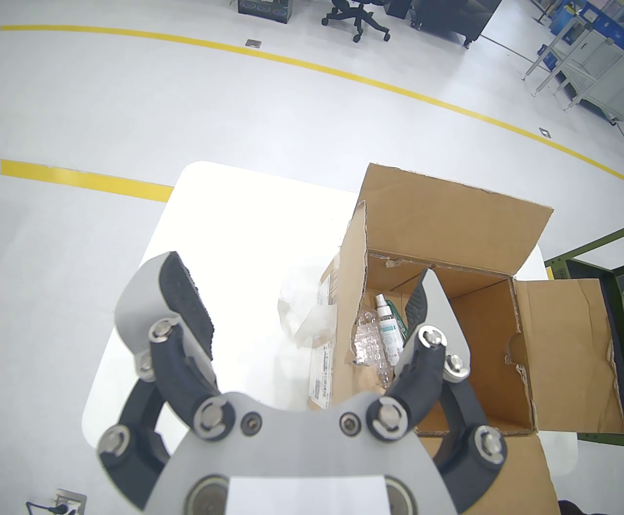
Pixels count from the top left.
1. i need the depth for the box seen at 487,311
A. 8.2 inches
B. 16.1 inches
B.
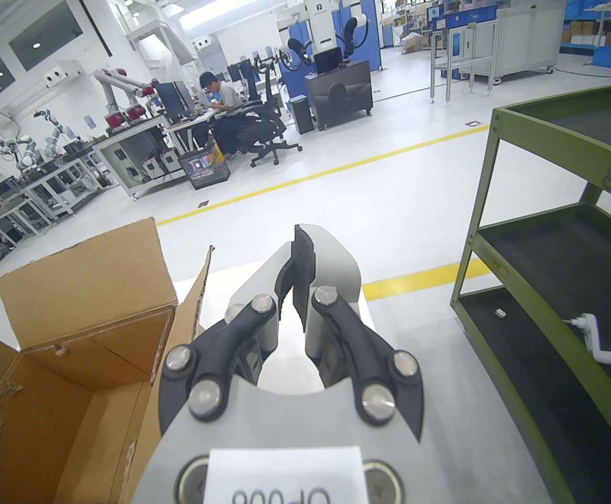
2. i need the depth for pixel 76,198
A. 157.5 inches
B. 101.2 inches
A.
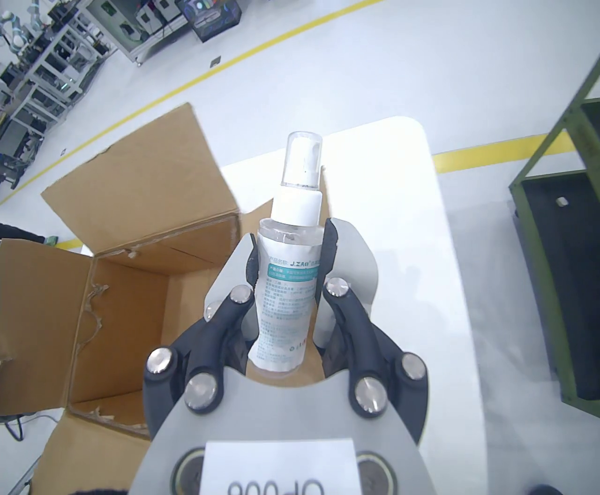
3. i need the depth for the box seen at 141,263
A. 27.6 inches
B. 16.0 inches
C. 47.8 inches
B.
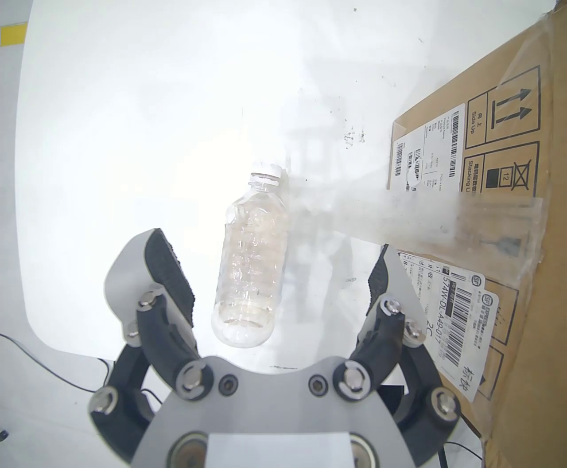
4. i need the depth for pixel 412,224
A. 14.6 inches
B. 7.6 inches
B.
